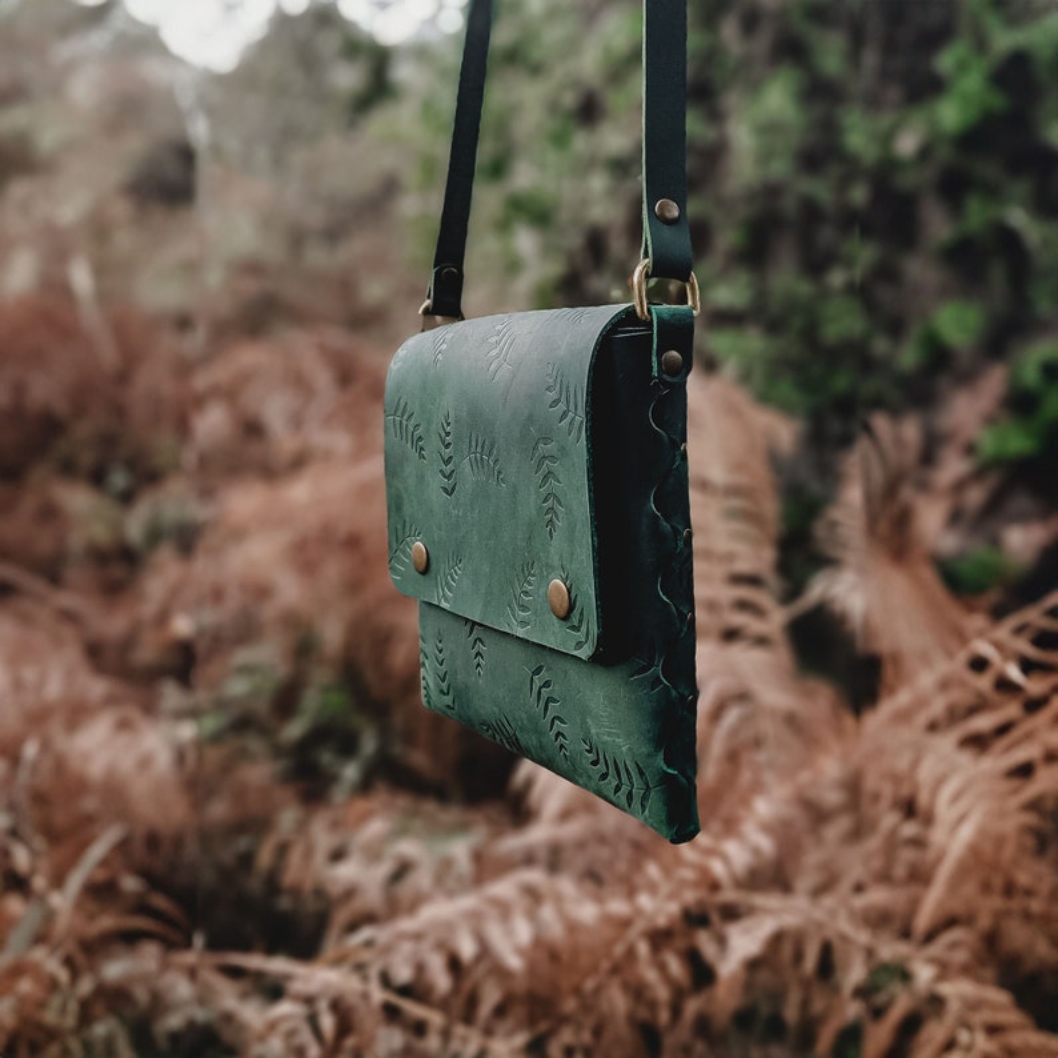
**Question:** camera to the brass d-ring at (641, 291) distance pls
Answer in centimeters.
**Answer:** approximately 55.8 centimetres

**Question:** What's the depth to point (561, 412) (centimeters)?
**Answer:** approximately 57.9 centimetres

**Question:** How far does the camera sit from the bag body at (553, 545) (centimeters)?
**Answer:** approximately 59.0 centimetres

